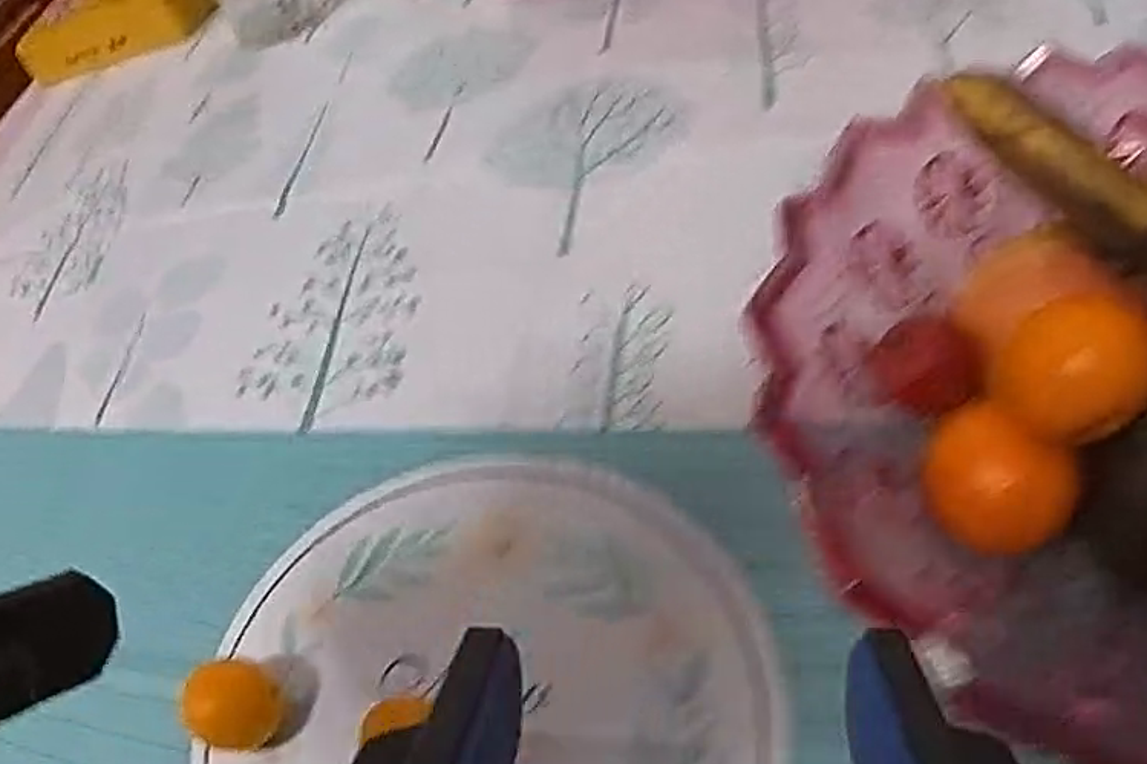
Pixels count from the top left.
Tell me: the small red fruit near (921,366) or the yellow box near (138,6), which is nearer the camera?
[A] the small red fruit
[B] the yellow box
[A]

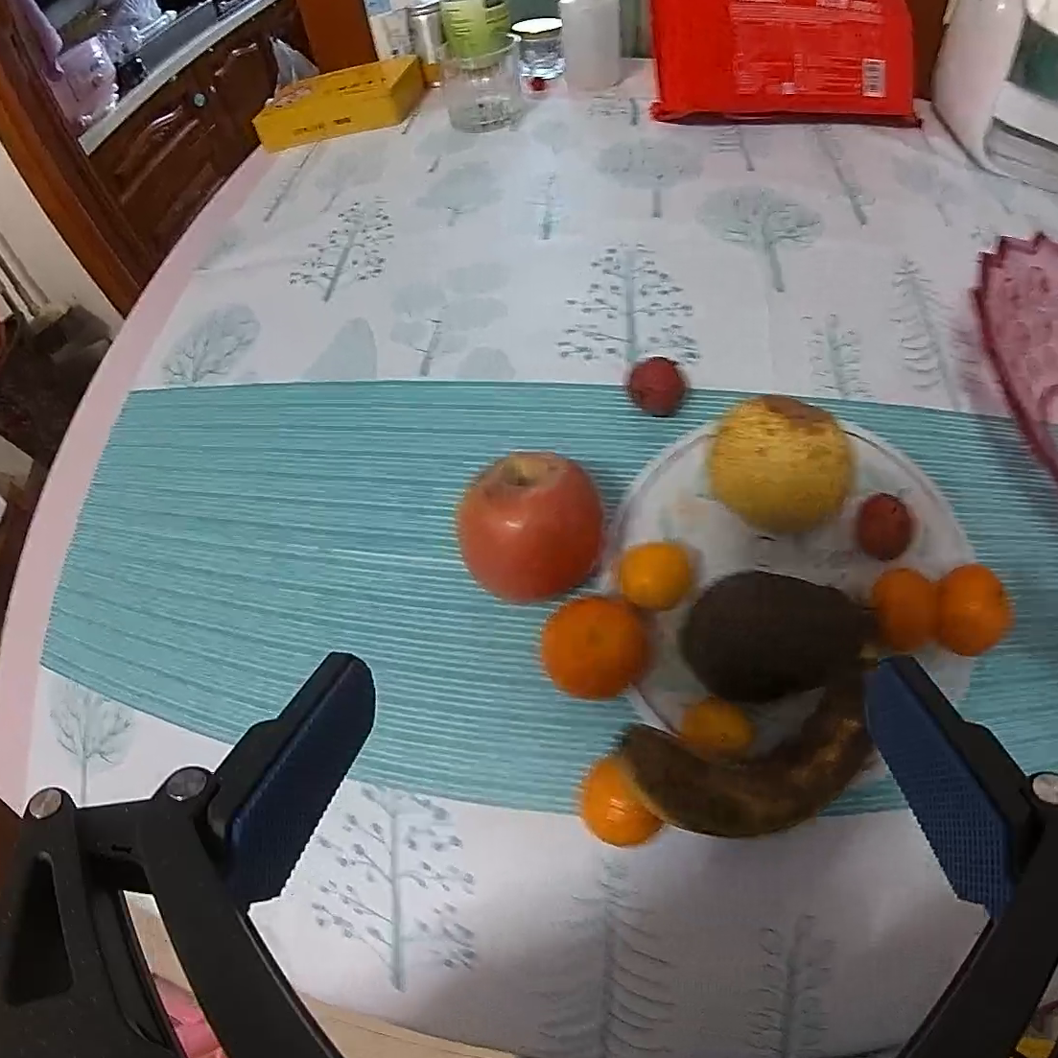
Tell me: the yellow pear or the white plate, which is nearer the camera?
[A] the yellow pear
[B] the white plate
[A]

